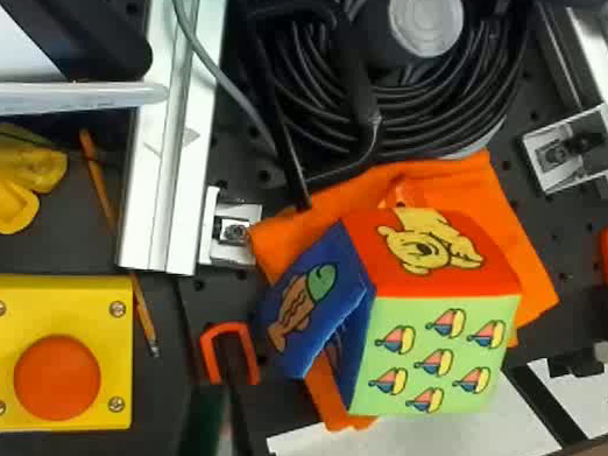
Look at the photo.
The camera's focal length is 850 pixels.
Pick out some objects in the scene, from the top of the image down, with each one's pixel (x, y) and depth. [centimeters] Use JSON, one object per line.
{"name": "orange cloth", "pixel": [469, 186], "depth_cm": 51.6}
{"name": "colorful fabric cube", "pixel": [412, 310], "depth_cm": 40.7}

